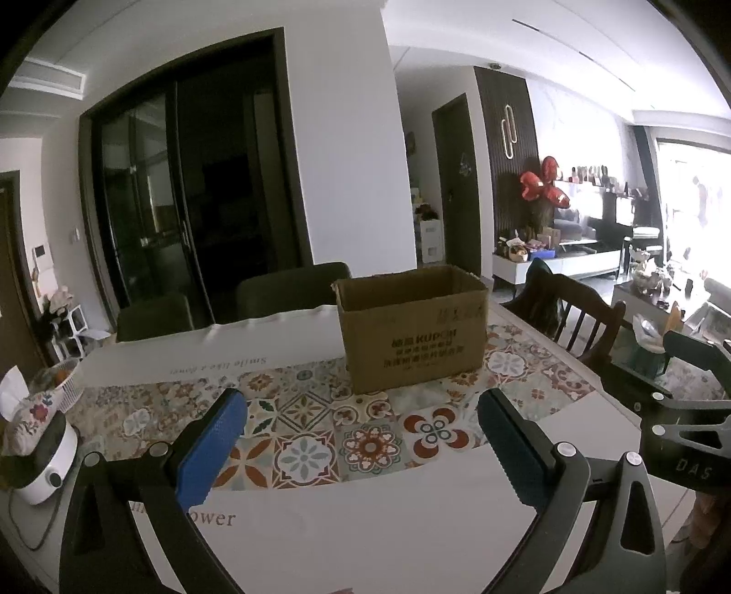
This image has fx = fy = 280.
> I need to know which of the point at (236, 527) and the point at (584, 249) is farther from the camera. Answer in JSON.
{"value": "point at (584, 249)"}
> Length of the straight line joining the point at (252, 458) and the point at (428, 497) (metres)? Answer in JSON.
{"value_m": 0.241}
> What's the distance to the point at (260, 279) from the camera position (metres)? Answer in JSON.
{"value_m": 0.832}
